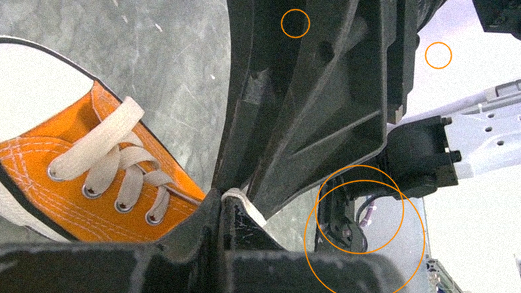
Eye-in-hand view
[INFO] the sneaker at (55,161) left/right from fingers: 7.3 centimeters to the left.
